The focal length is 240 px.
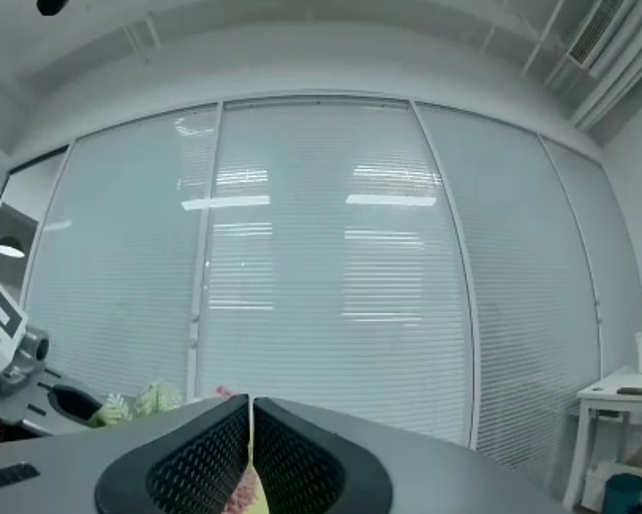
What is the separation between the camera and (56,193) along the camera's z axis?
2.764 feet

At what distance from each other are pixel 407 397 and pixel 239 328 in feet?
2.223

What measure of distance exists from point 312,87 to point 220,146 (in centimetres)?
67.1

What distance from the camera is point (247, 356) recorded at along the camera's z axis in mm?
784

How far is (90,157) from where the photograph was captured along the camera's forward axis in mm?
950

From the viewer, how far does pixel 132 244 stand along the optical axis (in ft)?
2.747

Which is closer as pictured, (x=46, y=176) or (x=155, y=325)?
(x=155, y=325)

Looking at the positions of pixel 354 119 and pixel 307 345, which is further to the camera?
pixel 354 119

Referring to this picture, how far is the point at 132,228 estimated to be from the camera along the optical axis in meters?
0.860

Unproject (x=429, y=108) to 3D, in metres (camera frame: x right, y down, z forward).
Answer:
(0.695, -0.890, 1.359)

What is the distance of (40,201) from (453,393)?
252.0 cm

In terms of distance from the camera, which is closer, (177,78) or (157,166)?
(157,166)

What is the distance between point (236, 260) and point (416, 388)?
2.782 ft

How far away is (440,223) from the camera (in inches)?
42.14

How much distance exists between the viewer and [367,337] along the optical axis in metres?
0.867

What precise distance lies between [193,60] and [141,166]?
1.027 metres

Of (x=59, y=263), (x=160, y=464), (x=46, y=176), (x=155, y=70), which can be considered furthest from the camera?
(x=155, y=70)

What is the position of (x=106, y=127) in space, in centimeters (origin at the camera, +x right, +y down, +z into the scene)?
(-127.5, -87.9, 101.5)

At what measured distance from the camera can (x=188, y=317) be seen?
790mm

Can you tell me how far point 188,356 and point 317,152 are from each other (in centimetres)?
105.8

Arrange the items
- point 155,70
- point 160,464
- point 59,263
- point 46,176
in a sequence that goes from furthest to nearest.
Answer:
point 155,70 > point 46,176 > point 59,263 > point 160,464

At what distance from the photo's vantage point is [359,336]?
866mm

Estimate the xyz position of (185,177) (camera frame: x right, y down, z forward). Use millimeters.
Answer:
(-617, -392, 979)
